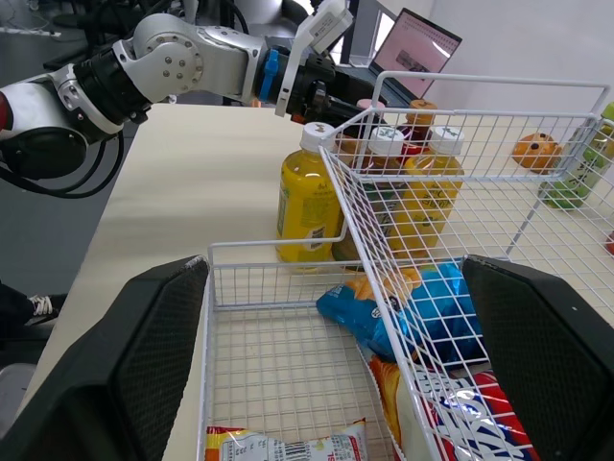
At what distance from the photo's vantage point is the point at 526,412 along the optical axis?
75mm

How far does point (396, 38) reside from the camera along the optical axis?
118.5 centimetres

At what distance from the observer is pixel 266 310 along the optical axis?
35.5cm

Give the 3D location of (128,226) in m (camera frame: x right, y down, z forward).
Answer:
(-0.202, -0.006, 0.418)

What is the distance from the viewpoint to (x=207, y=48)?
32.2cm

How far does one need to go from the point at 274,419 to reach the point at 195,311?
0.724 feet

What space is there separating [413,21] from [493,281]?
1260 millimetres

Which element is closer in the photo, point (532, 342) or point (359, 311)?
point (532, 342)

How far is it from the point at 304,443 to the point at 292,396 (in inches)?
2.49

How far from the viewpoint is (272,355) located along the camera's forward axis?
0.32 metres

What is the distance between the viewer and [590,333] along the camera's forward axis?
62mm

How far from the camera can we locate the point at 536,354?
71 mm

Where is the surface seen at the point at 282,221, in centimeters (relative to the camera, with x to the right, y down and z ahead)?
(-2.6, -1.0, 36.8)

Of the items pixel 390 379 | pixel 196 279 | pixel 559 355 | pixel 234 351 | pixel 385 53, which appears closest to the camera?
pixel 559 355

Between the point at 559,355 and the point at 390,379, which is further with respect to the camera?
the point at 390,379

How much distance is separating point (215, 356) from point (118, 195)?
26.2 centimetres

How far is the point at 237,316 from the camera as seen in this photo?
34.7 centimetres

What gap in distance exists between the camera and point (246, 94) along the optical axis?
0.36m

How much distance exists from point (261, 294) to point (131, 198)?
22.0 cm

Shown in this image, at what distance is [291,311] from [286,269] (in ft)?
0.17

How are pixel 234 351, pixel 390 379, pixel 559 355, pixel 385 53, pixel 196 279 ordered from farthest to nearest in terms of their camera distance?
pixel 385 53, pixel 234 351, pixel 390 379, pixel 196 279, pixel 559 355

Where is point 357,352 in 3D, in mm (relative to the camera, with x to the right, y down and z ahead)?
(41, 105, 324)

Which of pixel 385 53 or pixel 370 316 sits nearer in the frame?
pixel 370 316
